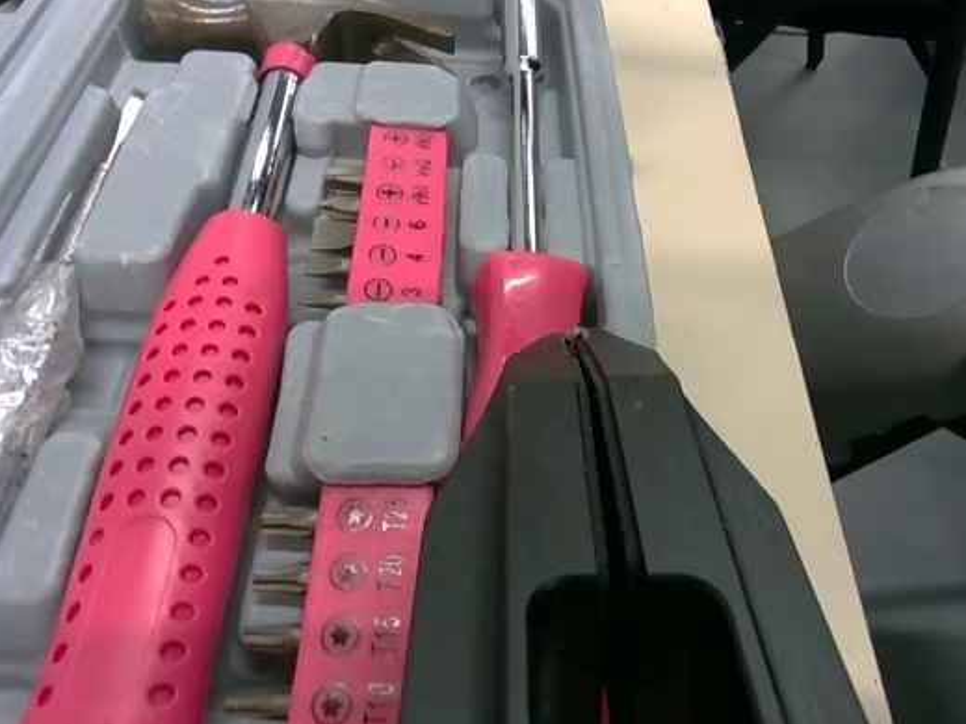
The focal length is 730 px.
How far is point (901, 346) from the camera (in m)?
0.251
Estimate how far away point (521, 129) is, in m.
0.154
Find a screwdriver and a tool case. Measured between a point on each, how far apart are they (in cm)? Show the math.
Screwdriver: at (130, 663), depth ≈ 8.7 cm
Tool case: at (30, 78), depth ≈ 14.6 cm
Gap across the image ≈ 10.2 cm
Depth gap = 14.6 - 8.7 = 5.9 cm
Straight-line distance = √(gap across the image² + depth gap²) = √(10.2² + 5.9²) = 11.8 cm
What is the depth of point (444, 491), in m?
0.067
